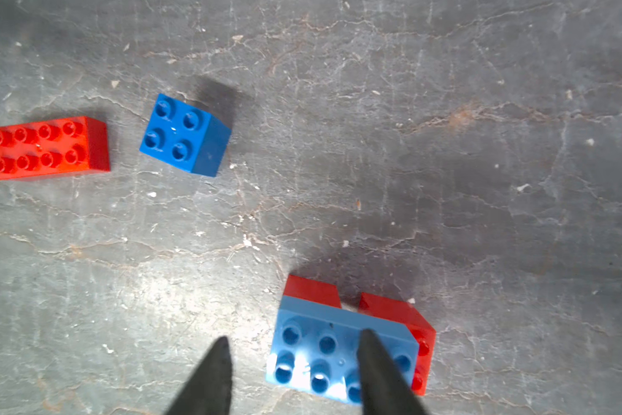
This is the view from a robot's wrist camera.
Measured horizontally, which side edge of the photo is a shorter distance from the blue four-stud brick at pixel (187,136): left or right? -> left
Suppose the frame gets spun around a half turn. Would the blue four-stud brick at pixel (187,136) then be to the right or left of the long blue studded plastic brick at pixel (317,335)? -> right
